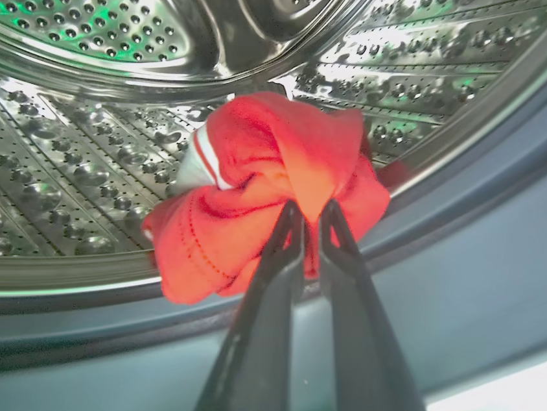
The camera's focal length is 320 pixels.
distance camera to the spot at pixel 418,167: 16.8 cm
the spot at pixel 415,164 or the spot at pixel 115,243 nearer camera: The spot at pixel 415,164
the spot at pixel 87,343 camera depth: 15.2 cm
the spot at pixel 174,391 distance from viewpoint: 14.7 cm
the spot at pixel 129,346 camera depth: 15.6 cm
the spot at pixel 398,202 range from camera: 17.0 cm
